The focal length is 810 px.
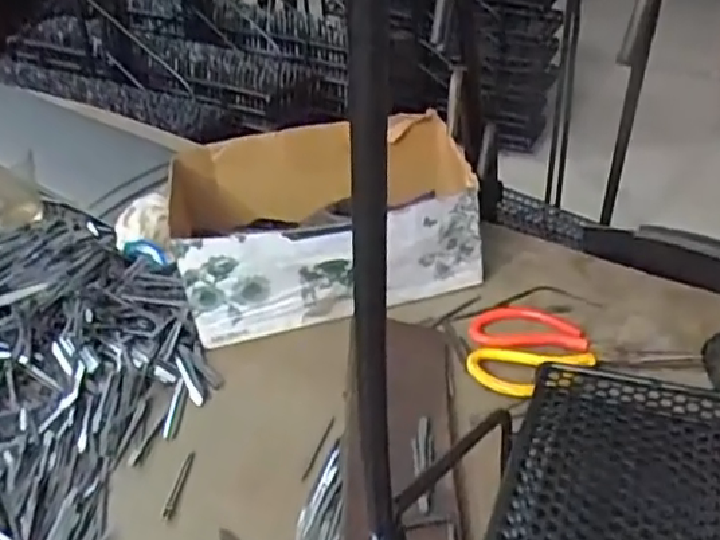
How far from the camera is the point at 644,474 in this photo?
510 millimetres

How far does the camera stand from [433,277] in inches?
30.07

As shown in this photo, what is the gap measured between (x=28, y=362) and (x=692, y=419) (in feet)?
1.86

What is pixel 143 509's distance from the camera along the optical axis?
606mm

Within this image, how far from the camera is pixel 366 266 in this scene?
9.49 inches

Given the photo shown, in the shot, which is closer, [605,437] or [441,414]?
[605,437]

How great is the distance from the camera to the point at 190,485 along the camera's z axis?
628mm

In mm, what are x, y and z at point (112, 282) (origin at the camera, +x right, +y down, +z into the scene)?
(-244, 13, 796)

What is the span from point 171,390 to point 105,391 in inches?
2.23

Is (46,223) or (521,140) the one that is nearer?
(46,223)

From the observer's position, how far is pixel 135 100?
4.283 feet

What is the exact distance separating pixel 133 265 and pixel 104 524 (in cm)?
30.4

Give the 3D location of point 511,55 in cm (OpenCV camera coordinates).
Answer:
(37.5, -53.1, 199.5)

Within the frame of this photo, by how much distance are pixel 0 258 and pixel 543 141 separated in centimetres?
163.4

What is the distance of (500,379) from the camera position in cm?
67.1

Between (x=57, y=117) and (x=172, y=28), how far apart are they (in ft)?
2.06

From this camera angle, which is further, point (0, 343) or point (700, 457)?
point (0, 343)

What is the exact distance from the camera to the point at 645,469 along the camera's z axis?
512 millimetres

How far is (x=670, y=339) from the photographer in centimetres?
69.5

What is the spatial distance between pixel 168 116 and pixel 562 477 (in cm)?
92.5

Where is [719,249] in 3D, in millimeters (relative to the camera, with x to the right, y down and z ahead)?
(325, -19, 726)

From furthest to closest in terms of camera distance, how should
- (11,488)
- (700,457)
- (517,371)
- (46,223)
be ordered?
(46,223) > (517,371) > (11,488) > (700,457)

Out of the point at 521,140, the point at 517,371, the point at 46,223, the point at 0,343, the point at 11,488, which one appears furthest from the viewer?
the point at 521,140
